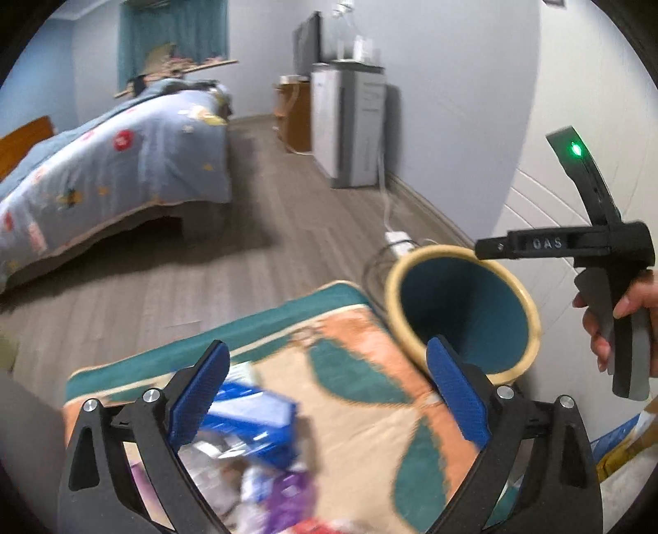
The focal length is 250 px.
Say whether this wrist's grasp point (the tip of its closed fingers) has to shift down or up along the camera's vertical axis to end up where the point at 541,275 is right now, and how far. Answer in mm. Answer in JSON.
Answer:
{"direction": "up", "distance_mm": 26}

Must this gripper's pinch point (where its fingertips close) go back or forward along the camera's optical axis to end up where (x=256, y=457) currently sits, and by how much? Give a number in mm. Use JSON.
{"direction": "forward", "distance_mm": 37}

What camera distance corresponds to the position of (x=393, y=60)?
2.679 feet

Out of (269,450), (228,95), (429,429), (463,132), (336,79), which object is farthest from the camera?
(228,95)

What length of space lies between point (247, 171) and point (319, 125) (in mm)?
495

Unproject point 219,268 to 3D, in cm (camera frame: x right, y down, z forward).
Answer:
(-34.7, -0.9, 74.6)

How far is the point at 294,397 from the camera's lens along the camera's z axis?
0.845 feet

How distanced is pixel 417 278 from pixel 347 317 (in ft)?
0.509

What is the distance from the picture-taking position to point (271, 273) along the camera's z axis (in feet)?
2.417

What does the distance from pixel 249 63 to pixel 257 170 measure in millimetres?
2108

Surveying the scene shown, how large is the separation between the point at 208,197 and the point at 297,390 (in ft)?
2.192

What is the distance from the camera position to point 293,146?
1.554 m

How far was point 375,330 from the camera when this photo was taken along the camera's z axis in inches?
12.55

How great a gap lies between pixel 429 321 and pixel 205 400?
496 mm

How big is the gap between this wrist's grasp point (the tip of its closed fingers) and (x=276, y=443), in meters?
0.130

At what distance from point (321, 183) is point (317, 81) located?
542 mm

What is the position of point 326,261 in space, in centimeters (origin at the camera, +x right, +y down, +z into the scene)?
(-1.0, -3.0, 78.3)

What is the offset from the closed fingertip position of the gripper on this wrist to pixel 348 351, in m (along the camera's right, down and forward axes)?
(0.023, 0.062, 0.165)

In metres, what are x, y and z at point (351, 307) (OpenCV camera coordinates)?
(0.028, 0.050, 0.341)

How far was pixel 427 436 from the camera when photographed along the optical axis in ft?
0.698

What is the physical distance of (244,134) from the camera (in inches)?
83.18

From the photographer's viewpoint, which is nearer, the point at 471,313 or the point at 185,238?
the point at 471,313

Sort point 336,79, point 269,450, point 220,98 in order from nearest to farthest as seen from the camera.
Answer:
point 269,450 < point 336,79 < point 220,98

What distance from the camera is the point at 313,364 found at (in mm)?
283

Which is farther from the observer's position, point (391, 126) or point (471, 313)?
point (391, 126)

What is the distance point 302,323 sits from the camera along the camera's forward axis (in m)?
0.315

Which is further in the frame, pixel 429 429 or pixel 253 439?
pixel 429 429
